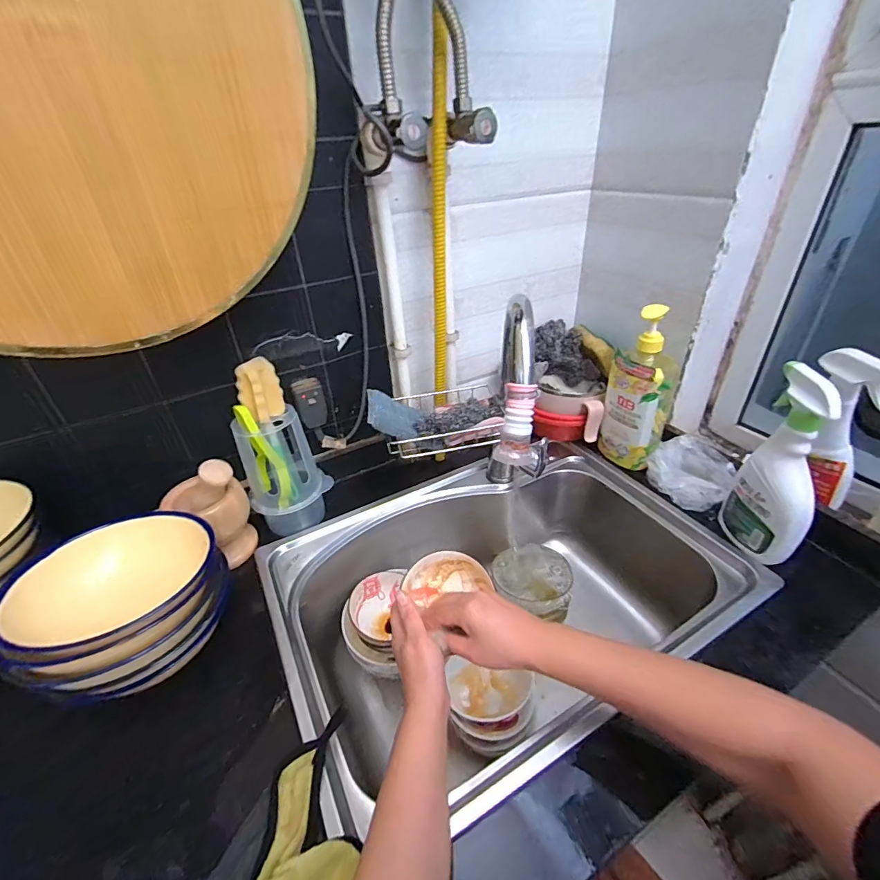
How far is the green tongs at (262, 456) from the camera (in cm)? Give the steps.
Edges: (244, 405), (284, 508)
Real span ≈ 15.5 cm
Apparent span = sqrt((284 - 244)^2 + (508 - 405)^2) = 110 px
Focal length ≈ 440 px
Depth = focal length * real span / apparent span = 440 * 15.5 / 110 = 62.0 cm
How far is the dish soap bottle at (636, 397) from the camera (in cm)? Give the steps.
Edges: (656, 303), (627, 470)
Real span ≈ 27.5 cm
Apparent span = sqrt((656 - 627)^2 + (470 - 303)^2) = 169 px
Depth = focal length * real span / apparent span = 440 * 27.5 / 169 = 71.6 cm
